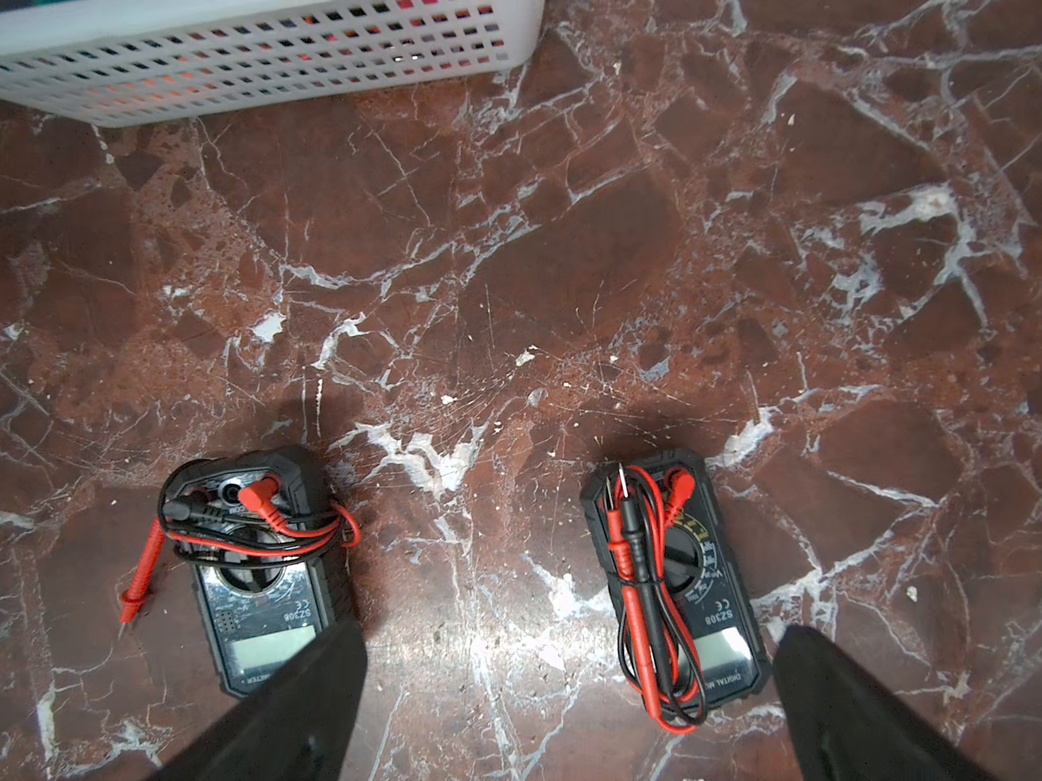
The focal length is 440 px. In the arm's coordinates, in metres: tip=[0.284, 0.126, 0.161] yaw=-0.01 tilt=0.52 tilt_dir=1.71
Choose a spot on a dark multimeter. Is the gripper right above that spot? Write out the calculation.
Dark multimeter: at (700, 567)
Going straight down, the gripper lands at: (591, 513)
Gap right in the image ≈ 0.054 m
Gap up in the image ≈ -0.024 m
Image right, in the arm's axes = (cos(yaw), sin(yaw)) = (cos(-0.01), sin(-0.01)) = (1.000, -0.010)
Image up, in the arm's axes = (-sin(yaw), cos(yaw)) = (0.010, 1.000)
Move = gap right * image right + gap up * image up = 0.054 * (1.000, -0.010) + (-0.024) * (0.010, 1.000) = (0.054, -0.025) m
Goal = tip + move = (0.284, 0.126) + (0.054, -0.025) = (0.338, 0.101) m
Length of the move = sqrt(0.054^2 + (-0.025)^2) = 0.060 m
Lined up (within 0.02 m)? 0.060 >= 0.02, so no
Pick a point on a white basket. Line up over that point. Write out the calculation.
White basket: at (114, 63)
Going straight down, the gripper lands at: (591, 513)
Gap right in the image ≈ -0.215 m
Gap up in the image ≈ 0.195 m
Image right, in the arm's axes = (cos(yaw), sin(yaw)) = (cos(-0.01), sin(-0.01)) = (1.000, -0.010)
Image up, in the arm's axes = (-sin(yaw), cos(yaw)) = (0.010, 1.000)
Move = gap right * image right + gap up * image up = -0.215 * (1.000, -0.010) + 0.195 * (0.010, 1.000) = (-0.213, 0.197) m
Goal = tip + move = (0.284, 0.126) + (-0.213, 0.197) = (0.071, 0.323) m
Length of the move = sqrt((-0.213)^2 + 0.197^2) = 0.290 m
Lined up already (within 0.02 m)? 0.290 >= 0.02, so no
